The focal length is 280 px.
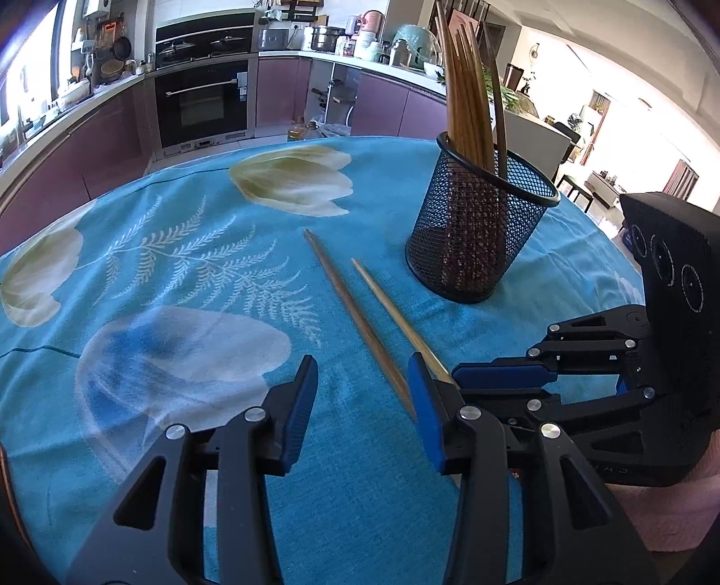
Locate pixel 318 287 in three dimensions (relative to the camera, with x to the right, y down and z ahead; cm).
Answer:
(-2.9, -0.2, 18.0)

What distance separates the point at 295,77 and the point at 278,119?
0.41 meters

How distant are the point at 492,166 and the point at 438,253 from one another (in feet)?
0.25

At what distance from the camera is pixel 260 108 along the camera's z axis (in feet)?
5.91

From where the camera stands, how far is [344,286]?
7.23 inches

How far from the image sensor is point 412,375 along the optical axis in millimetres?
110

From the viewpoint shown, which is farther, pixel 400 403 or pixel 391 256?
pixel 391 256

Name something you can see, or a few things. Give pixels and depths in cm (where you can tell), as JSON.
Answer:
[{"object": "black mesh holder", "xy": [477, 230]}, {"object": "oven", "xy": [203, 104], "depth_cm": 151.1}]

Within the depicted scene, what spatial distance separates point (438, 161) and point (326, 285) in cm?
11.0

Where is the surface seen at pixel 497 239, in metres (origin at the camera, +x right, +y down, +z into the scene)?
(0.083, -0.031, 0.156)

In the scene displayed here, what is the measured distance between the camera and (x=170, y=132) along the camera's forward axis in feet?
5.00

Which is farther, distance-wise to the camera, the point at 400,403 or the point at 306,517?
the point at 400,403

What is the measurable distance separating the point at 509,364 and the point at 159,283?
22.7 centimetres

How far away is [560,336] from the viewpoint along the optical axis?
0.445ft

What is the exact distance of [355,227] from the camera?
22.6 centimetres

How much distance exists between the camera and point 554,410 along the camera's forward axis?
0.305ft

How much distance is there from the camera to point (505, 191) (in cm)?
12.4

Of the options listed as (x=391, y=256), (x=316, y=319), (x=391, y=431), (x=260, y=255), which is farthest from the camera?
(x=391, y=256)
